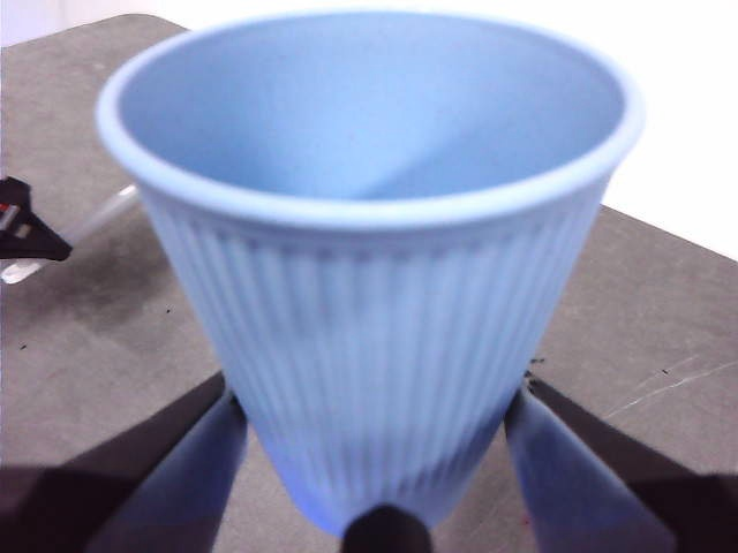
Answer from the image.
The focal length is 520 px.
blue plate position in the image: Blue plate not found.
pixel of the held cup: column 370, row 278
